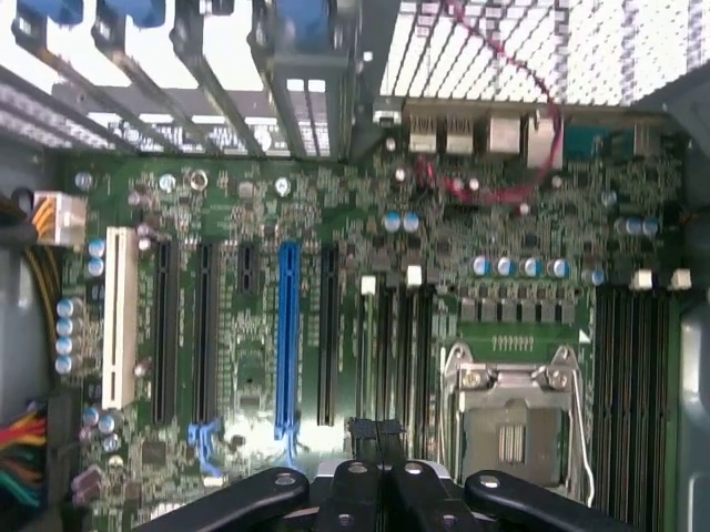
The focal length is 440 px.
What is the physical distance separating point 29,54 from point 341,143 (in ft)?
0.370

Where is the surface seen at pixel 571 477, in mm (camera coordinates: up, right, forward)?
(-108, 114, 225)

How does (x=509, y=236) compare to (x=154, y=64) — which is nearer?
(x=154, y=64)

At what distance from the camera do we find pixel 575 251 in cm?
22.9

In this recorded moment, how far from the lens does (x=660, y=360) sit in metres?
0.226

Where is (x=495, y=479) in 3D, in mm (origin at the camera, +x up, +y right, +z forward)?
(-45, 31, 94)

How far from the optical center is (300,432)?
8.77 inches

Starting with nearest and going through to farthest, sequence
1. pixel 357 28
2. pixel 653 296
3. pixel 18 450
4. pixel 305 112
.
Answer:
pixel 357 28 → pixel 305 112 → pixel 18 450 → pixel 653 296

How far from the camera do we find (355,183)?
0.226 m

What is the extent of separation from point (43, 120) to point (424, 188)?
16.3cm

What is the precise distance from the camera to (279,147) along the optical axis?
0.202 meters

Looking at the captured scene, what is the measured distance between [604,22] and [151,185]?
20.3 centimetres

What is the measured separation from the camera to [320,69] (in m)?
0.120

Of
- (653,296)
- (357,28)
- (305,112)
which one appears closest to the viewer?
(357,28)

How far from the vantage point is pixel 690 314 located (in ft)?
0.747

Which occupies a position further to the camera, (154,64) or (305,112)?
(305,112)

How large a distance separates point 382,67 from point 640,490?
24.6 centimetres

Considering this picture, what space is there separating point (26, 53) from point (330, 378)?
0.173 meters

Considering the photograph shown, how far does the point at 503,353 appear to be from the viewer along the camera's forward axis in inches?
8.96

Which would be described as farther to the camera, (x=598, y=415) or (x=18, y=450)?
(x=598, y=415)

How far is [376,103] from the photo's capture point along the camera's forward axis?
0.643 feet

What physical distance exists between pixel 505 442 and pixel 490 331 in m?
0.058

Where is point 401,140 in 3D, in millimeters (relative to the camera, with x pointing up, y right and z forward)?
(66, 24, 221)
